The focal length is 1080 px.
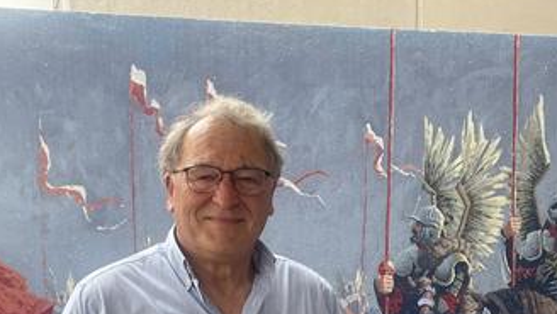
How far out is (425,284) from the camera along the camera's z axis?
297cm

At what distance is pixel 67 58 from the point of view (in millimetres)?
2668

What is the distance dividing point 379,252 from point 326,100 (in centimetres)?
43

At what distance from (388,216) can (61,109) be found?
91 centimetres

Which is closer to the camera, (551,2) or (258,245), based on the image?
(258,245)

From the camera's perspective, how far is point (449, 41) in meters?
2.98

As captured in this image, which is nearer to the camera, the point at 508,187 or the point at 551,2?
the point at 508,187

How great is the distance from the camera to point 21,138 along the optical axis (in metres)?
2.64

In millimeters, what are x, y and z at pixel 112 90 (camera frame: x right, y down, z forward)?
(-413, -165, 2701)

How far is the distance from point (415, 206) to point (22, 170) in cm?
105

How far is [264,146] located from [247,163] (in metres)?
0.04

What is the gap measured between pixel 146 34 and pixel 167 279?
1176 mm

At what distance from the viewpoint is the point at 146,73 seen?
2.73 m

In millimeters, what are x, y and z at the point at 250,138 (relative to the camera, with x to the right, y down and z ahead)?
(-43, -28, 1663)

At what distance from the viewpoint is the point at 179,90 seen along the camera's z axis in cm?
275

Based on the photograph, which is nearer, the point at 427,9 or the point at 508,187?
the point at 508,187

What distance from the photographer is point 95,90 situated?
8.82 feet

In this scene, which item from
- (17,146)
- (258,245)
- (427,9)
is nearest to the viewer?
(258,245)

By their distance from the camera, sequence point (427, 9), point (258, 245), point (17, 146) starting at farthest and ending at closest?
point (427, 9) → point (17, 146) → point (258, 245)

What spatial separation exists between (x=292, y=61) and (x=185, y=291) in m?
1.27

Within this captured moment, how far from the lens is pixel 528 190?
3054mm

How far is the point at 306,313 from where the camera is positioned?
1.75 meters

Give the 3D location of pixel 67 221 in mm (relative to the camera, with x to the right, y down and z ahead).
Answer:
(-525, 160, 2672)
